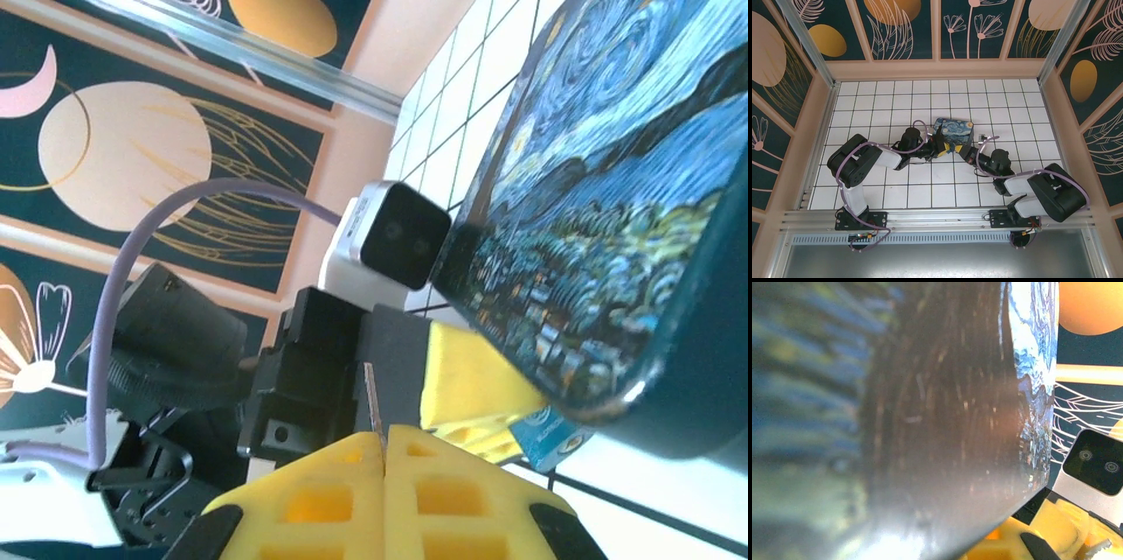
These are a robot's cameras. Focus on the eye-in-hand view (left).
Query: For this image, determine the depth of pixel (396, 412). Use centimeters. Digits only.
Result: 14.7
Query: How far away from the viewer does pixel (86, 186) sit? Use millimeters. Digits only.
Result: 711
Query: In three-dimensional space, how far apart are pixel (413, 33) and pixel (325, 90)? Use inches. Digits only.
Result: 8.1
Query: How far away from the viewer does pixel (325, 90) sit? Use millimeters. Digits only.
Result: 828
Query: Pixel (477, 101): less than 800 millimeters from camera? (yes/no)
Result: Yes.
